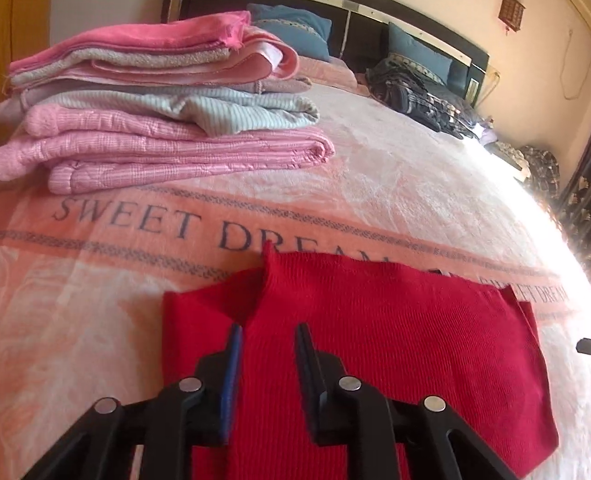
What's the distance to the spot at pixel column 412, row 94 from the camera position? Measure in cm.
100.3 centimeters
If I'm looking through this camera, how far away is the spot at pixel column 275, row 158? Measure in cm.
39.8 centimeters
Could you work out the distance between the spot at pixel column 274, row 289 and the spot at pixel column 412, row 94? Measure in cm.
113.3 centimeters
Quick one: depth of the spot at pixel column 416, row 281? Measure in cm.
29.8 centimeters
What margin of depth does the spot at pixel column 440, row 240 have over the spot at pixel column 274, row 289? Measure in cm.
16.4 centimeters
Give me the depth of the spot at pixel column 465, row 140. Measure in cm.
113.3 centimeters
